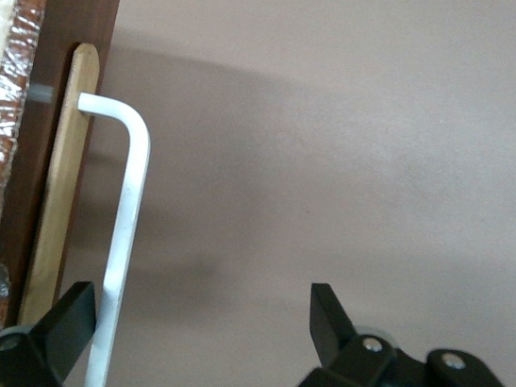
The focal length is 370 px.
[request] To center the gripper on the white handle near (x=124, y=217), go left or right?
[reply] left
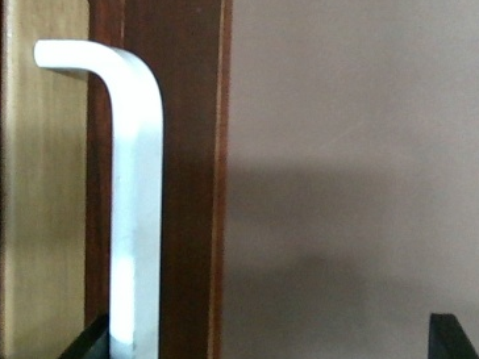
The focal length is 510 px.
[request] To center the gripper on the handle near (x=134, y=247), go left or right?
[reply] left
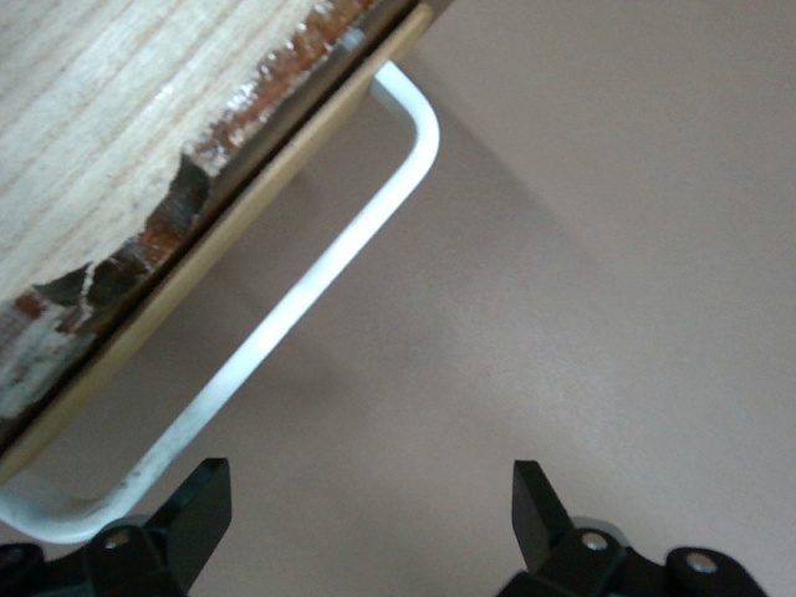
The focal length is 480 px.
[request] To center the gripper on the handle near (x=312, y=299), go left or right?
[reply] left
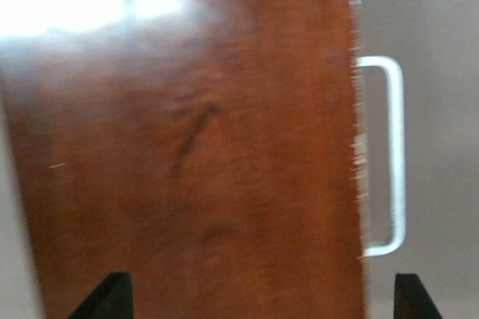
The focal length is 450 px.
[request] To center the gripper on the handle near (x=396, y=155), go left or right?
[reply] right
